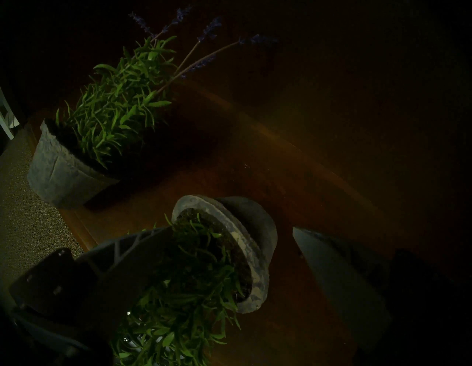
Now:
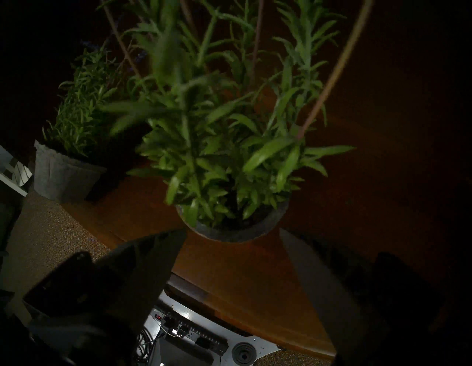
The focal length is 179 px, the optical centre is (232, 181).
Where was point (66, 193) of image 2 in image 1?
[65, 198]
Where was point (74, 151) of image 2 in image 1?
[92, 156]
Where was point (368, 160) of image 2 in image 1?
[379, 250]
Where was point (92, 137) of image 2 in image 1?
[119, 147]
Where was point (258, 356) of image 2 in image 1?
out of view
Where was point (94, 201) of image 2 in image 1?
[93, 210]
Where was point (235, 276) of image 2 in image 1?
[237, 344]
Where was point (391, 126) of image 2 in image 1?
[407, 222]
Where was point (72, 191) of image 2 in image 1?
[72, 198]
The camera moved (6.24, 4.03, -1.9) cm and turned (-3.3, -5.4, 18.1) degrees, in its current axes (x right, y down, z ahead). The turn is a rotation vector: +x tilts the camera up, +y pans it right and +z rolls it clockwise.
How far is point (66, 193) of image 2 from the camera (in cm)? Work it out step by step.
Match in image 1: (65, 198)
Lens distortion: too large to triangulate
Depth ≈ 18.1 cm
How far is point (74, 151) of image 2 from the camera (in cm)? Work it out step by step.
Match in image 1: (92, 156)
Lens distortion: too large to triangulate
Depth ≈ 17.5 cm
